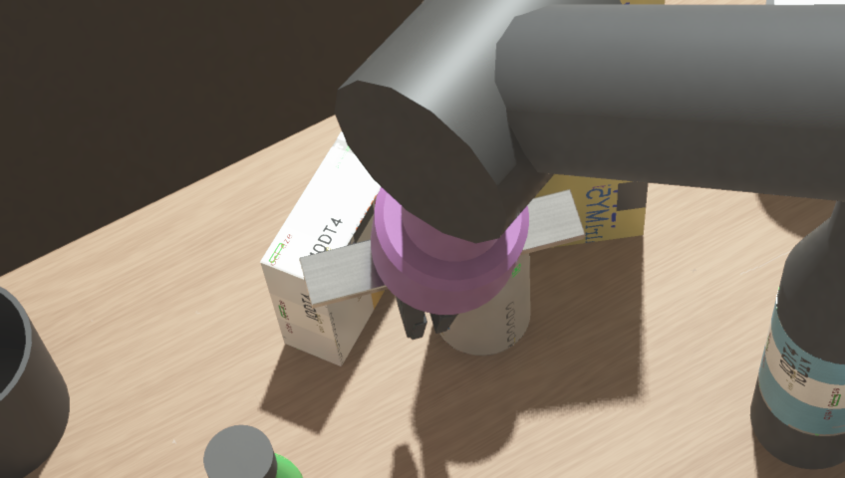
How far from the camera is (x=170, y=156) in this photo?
4.398 ft

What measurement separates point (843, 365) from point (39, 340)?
1.322ft

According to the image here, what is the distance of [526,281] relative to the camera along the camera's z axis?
819 mm

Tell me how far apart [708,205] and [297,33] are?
50.8 cm

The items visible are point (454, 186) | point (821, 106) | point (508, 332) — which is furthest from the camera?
point (508, 332)

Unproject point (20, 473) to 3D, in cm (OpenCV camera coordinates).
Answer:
(-21.3, 12.4, 83.2)

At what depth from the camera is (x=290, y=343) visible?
865 mm

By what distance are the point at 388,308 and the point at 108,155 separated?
49.7 centimetres

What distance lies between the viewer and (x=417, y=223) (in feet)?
1.967

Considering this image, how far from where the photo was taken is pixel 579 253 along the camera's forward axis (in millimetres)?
888

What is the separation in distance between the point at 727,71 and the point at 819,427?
394mm

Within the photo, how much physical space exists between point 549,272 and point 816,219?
0.155 meters

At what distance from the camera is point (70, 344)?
0.879 metres

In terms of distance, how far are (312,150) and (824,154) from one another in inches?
22.31

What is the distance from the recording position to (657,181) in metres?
0.452

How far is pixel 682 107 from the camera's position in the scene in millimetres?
425

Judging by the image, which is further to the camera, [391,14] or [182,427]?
[391,14]

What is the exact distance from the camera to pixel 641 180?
45.6 centimetres

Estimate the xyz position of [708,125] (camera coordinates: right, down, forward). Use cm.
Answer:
(7.7, -3.0, 42.0)

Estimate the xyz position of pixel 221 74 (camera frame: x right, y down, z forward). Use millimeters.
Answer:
(-165, -136, 1294)

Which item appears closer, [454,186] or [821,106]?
[821,106]

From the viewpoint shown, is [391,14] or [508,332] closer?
[508,332]

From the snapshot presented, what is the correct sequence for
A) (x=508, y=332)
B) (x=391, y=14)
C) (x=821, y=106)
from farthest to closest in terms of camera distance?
(x=391, y=14) → (x=508, y=332) → (x=821, y=106)
